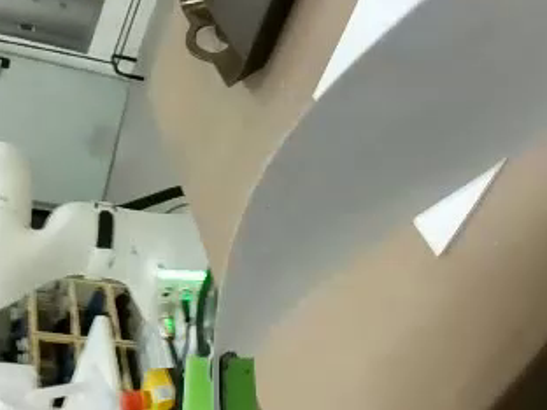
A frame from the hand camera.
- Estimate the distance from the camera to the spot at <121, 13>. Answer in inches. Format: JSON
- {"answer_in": 175.6}
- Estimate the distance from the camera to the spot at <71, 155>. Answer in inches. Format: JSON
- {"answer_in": 197.3}
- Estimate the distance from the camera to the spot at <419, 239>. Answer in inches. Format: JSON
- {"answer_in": 15.3}
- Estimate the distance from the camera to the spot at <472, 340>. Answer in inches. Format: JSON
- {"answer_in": 13.2}
